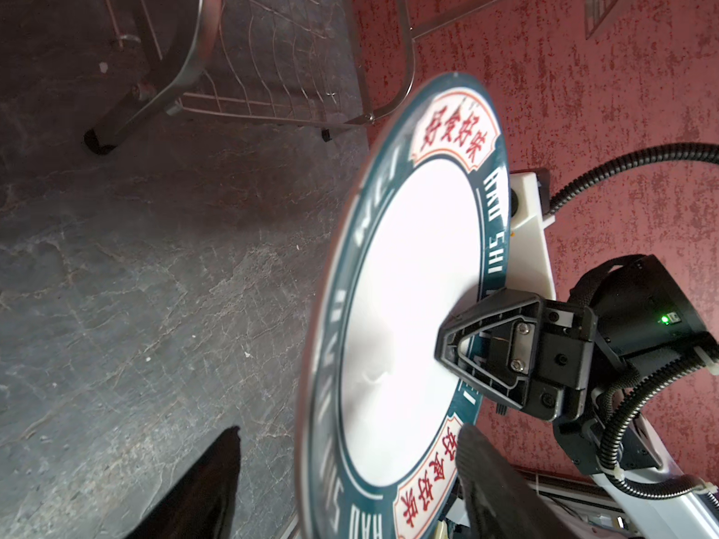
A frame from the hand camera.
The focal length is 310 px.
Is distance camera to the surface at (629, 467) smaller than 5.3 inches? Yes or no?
No
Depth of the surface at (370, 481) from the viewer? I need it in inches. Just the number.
4.2
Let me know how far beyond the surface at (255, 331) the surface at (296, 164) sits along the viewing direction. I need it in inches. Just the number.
3.3
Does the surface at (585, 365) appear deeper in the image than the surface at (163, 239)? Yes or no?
No
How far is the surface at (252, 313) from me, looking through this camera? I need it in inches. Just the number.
12.6
